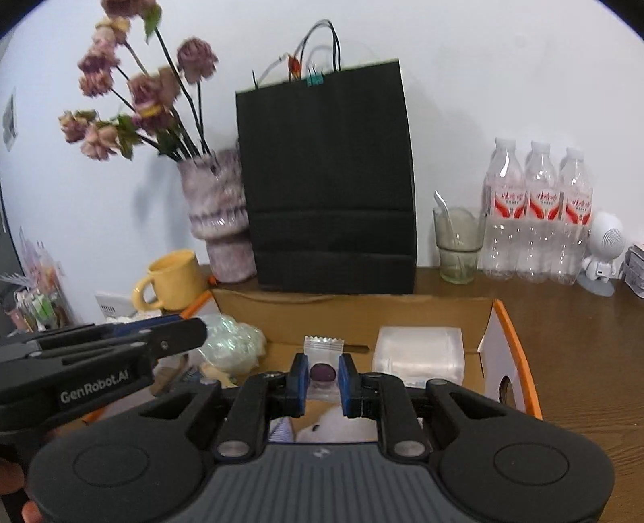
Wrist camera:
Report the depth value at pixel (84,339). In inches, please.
5.8
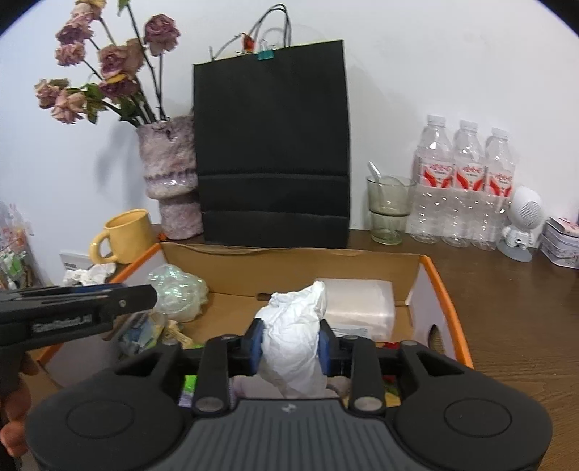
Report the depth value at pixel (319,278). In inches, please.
11.6
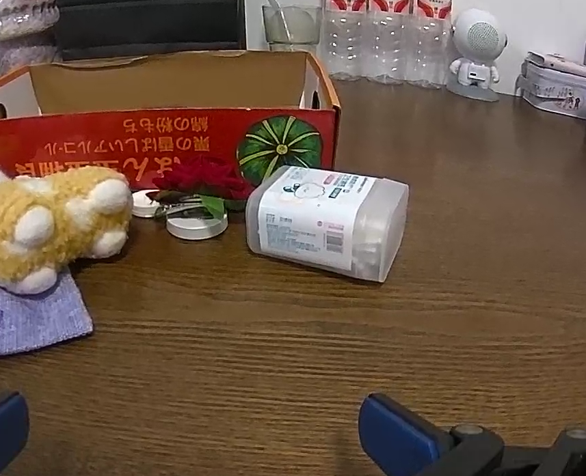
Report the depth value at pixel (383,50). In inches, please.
28.0
